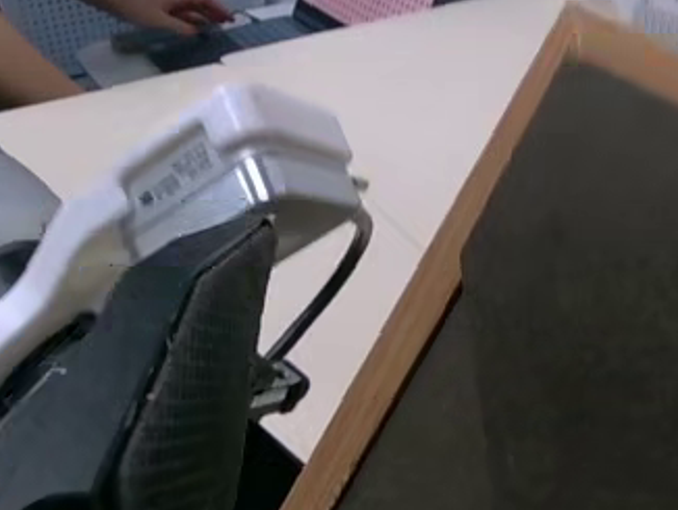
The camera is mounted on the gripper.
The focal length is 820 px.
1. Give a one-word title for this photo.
Workspace
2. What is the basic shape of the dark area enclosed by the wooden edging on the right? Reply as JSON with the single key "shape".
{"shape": "rectangle"}
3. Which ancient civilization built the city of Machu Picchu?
The Inca civilization built Machu Picchu.
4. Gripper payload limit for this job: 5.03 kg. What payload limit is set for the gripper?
5.03 kg
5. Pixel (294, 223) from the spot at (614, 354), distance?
Roughly 2.7 in
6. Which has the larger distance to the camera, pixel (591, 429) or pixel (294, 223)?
Pixel (294, 223)
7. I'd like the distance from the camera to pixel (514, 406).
Roughly 5.8 in
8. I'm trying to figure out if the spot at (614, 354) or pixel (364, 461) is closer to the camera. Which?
The spot at (614, 354)
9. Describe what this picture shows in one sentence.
A white device with a label and a dark gripper finger are seen over a pale tabletop, beside a wood-edged dark surface, with a person's hand near a keyboard in the background.
